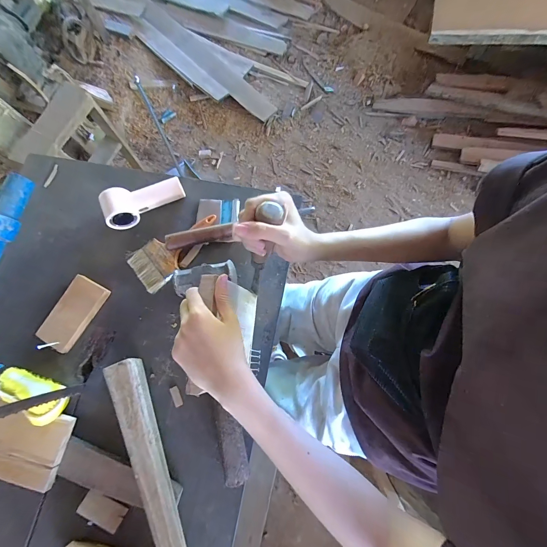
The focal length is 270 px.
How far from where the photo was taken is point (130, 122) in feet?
5.282

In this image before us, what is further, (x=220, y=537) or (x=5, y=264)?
(x=5, y=264)

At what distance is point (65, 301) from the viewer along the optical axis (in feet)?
1.669

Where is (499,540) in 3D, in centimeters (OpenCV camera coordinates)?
(17.5, 20.7, 20.9)

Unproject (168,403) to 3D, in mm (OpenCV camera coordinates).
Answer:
(-185, 230, 477)

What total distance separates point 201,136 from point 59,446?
1585 mm

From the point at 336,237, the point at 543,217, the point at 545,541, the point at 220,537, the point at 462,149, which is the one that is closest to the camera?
the point at 545,541

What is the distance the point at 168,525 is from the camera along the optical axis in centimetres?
38.9

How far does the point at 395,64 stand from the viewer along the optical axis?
1.567 m

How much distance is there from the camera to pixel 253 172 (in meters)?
1.494

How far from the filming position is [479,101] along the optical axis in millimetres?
1398

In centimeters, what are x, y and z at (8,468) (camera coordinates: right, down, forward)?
(-42.4, 31.2, 43.0)

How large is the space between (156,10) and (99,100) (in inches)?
32.56

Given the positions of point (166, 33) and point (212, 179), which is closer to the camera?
point (212, 179)

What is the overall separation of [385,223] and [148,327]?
121.9 centimetres

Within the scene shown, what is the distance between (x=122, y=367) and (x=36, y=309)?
24.2 cm

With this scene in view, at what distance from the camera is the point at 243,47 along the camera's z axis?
1693mm

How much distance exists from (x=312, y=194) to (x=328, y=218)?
16.3 centimetres

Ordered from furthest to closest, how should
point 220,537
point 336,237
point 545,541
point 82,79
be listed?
point 82,79 → point 220,537 → point 336,237 → point 545,541

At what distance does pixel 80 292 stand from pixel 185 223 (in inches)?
9.30

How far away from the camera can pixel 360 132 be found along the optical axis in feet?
4.953

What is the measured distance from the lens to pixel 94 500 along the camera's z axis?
1.394 feet

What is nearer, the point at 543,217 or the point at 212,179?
the point at 543,217
